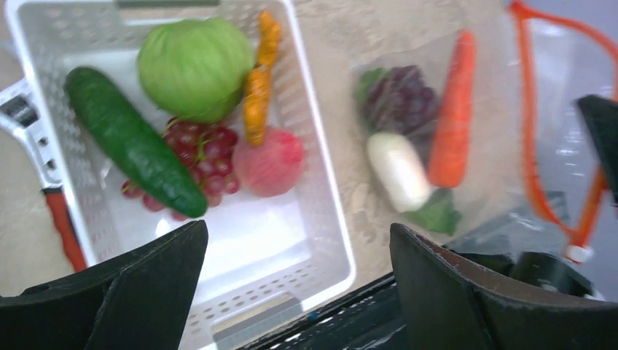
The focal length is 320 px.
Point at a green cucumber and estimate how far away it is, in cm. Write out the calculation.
Position in the image: (127, 138)
Endpoints: (114, 162), (153, 128)
Span in the image = √((153 − 114)² + (162 − 128)²) = 52 px
Physical span ≈ 4.1 cm
Depth = focal length × physical span ÷ span in the image = 320 × 4.1 ÷ 52 = 25.2 cm
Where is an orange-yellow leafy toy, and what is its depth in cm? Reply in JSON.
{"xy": [258, 78], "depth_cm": 26.1}
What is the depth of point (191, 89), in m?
0.248
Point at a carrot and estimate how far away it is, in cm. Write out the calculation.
Position in the image: (451, 136)
Endpoints: (444, 186), (466, 30)
Span in the image = √((466 − 444)² + (186 − 30)²) = 158 px
Physical span ≈ 17.2 cm
Depth = focal length × physical span ÷ span in the image = 320 × 17.2 ÷ 158 = 34.8 cm
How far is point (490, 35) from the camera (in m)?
0.548
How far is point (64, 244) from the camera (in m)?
0.272
